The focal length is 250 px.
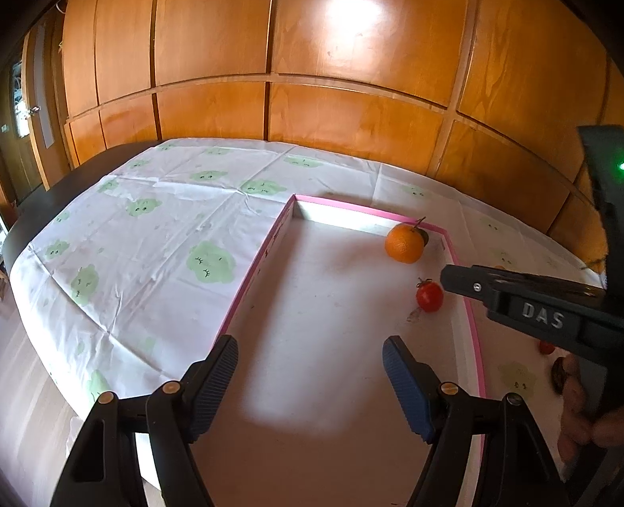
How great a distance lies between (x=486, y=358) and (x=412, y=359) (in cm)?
16.6

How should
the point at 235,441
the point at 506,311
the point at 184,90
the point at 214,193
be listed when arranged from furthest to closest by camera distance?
1. the point at 184,90
2. the point at 214,193
3. the point at 235,441
4. the point at 506,311

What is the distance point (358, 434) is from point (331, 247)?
18.1 centimetres

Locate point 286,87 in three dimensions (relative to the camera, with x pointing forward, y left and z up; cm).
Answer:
(43.9, 5.3, 36.1)

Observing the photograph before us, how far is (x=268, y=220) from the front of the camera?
288 millimetres

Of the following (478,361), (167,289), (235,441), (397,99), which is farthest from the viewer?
(397,99)

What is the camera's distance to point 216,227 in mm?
273

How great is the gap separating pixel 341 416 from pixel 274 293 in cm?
11.5

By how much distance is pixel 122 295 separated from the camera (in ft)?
0.612

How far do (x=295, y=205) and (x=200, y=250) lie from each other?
11.9cm

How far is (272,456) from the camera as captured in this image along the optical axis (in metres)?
0.111

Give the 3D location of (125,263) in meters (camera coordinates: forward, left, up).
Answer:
(0.218, 0.211, -0.007)

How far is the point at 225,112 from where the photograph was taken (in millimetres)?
510

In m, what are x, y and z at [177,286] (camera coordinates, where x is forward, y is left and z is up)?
(0.205, 0.127, -0.029)

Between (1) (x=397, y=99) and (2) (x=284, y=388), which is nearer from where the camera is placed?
(2) (x=284, y=388)

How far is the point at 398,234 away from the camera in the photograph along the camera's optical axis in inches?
9.37

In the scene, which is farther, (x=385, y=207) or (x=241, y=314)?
(x=385, y=207)

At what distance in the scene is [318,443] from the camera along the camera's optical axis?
0.121 meters

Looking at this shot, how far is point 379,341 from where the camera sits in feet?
0.595

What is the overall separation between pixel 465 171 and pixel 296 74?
16.32 inches

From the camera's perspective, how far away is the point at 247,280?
0.599ft

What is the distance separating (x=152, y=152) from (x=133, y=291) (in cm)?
46.5

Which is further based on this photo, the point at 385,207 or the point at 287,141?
the point at 287,141
